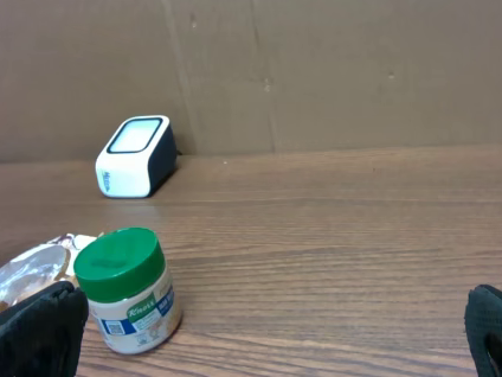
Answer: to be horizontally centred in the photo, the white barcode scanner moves right.
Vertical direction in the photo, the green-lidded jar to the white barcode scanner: up.
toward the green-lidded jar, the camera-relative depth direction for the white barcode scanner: closer
